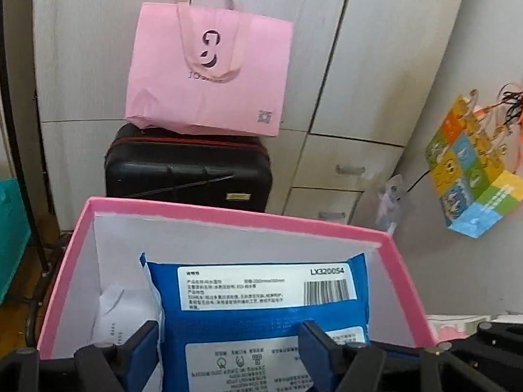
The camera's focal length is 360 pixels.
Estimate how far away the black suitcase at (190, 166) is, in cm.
74.6
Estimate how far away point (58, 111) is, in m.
0.76
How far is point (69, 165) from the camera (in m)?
0.88
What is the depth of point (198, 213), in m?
0.22
